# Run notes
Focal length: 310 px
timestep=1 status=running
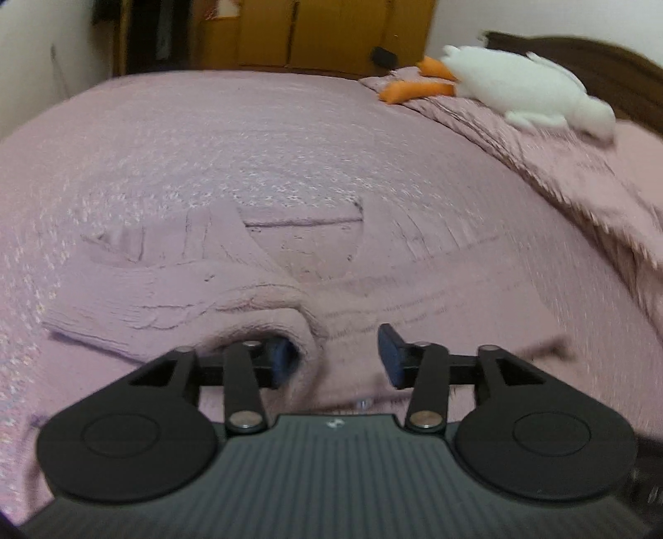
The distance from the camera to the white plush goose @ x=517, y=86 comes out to 64.5 centimeters.
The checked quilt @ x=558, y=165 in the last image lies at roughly 51.8 centimeters from the camera.
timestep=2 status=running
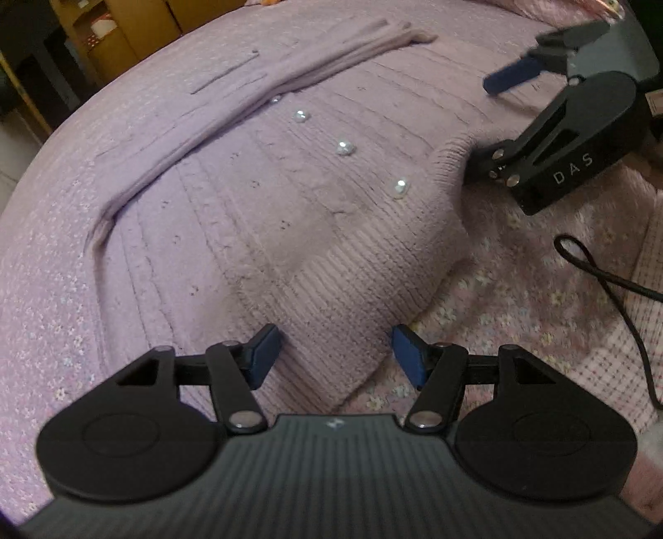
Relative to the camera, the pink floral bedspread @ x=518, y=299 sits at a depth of 13.3 centimeters.
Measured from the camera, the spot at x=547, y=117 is 11.7 centimeters away.
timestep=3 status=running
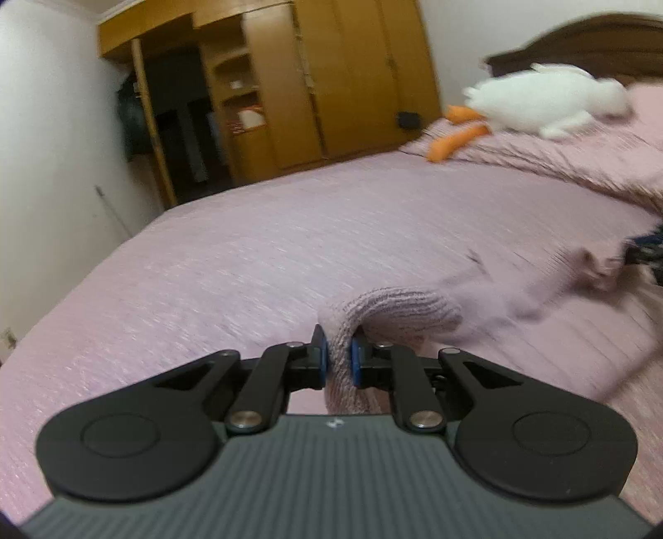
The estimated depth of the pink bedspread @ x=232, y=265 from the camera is 54.1 centimeters.
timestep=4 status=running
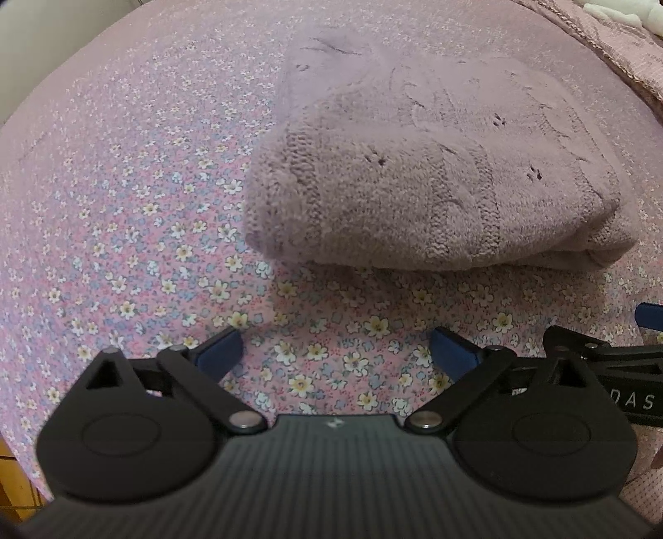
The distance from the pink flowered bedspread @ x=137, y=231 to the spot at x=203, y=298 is 6.6 centimeters.
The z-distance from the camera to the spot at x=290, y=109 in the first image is 64.3 centimeters.
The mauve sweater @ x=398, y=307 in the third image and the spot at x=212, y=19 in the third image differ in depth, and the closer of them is the mauve sweater @ x=398, y=307 in the third image.
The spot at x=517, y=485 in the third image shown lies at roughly 3.6 centimeters from the camera.
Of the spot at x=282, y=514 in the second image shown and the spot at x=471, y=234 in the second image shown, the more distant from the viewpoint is the spot at x=471, y=234 in the second image shown.
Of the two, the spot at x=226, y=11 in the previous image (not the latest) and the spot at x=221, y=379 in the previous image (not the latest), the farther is the spot at x=226, y=11 in the previous image (not the latest).
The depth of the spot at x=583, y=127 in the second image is 9.0 centimeters.
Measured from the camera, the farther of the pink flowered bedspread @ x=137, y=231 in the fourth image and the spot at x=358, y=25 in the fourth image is the spot at x=358, y=25 in the fourth image.
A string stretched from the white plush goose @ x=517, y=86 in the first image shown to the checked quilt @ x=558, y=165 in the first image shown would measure 30.1 centimeters.
